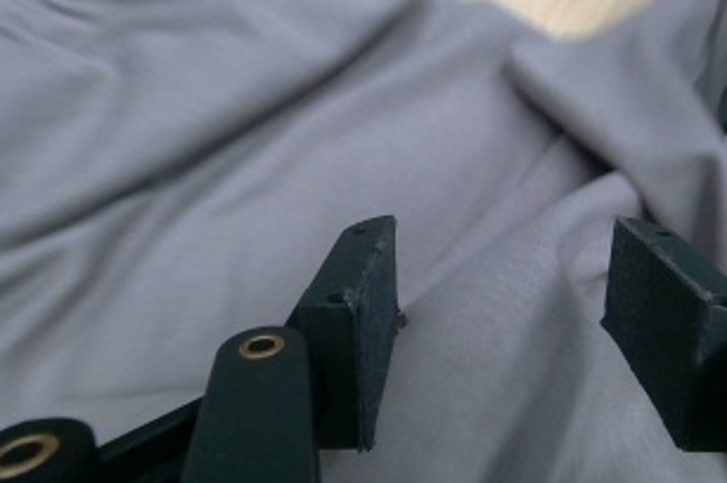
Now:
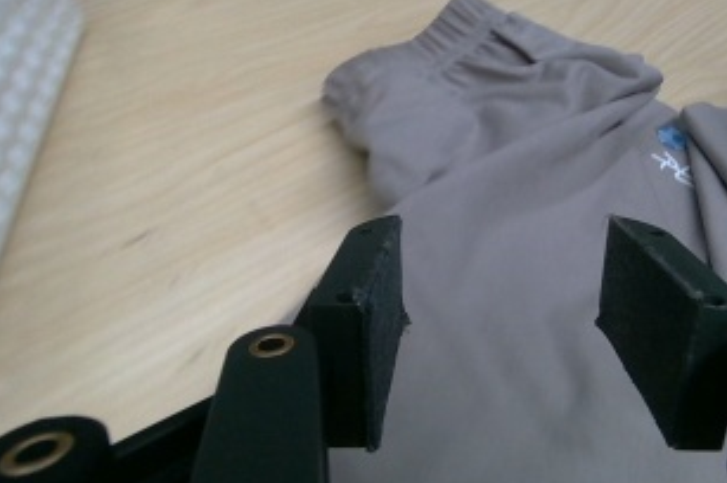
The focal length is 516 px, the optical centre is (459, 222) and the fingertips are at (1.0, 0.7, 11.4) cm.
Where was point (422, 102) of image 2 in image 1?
[4, 67]
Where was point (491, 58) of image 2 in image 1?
out of view
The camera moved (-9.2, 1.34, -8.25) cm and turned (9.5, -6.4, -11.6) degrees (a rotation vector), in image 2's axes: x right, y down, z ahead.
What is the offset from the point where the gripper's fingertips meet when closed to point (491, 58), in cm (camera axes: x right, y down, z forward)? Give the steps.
Same point in image 1: out of view, so can't triangulate
Depth ≈ 28.1 cm
Right of the camera = (x - centre x) · depth / focal length = (491 - 459) · 28.1 / 516 = 1.7 cm
Down from the camera = (y - centre y) · depth / focal length = (58 - 222) · 28.1 / 516 = -8.9 cm
Offset = (right, down, depth) - fingertips = (1.7, -8.9, 28.1) - (1.0, 0.7, 11.4) = (0.7, -9.6, 16.7) cm
Is that point where the fingertips would close? no
